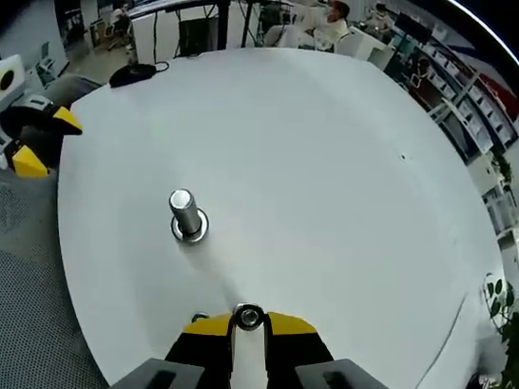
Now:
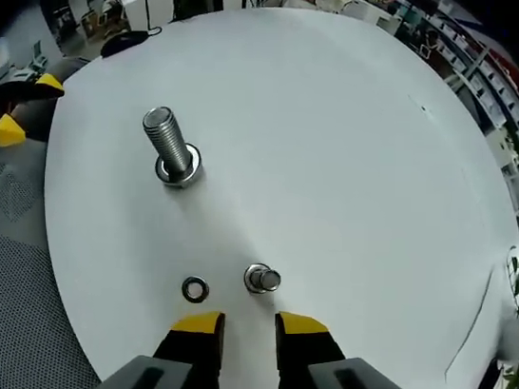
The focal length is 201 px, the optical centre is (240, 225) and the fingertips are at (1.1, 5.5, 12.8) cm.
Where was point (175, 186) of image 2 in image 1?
[185, 242]
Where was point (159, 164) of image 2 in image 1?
[174, 223]
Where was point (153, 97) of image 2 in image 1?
[160, 139]
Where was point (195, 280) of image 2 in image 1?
[201, 315]
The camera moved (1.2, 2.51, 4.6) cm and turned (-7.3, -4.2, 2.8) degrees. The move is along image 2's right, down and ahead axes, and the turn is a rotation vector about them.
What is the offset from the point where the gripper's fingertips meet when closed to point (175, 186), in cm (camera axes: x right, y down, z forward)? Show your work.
In image 1: (185, 242)
Lens distortion: small
Corrected for the turn = (185, 242) rotated by (7.3, 4.2, -2.8) degrees = (201, 219)
Disparity in y = 219 − 186 = 33 px
Pixels from centre = 219 − 225 = -6 px
Depth = (focal length × move down − pixels from centre × move ahead) / disparity = (201 × 2.51 − (-6) × 4.6) / 33 = (504.51 − (-27.6)) / 33 = 532.11 / 33 = 16.1 cm
Right of the camera ≈ -5.5 cm
Down from the camera ≈ -3.3 cm
Offset = (right, down, depth) − fingertips = (-5.5, -3.3, 16.1) − (1.1, 5.5, 12.8) = (-6.6, -8.8, 3.3) cm
Between the fingers? no
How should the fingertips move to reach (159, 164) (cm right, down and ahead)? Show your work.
In image 1: (174, 223)
Lens distortion: too large to triangulate
Depth ≈ 14.3 cm
Right of the camera ≈ -6.4 cm
Down from the camera ≈ -4.8 cm
Offset = (right, down, depth) − fingertips = (-6.4, -4.8, 14.3) − (1.1, 5.5, 12.8) = (-7.5, -10.3, 1.5) cm
Between the fingers? no
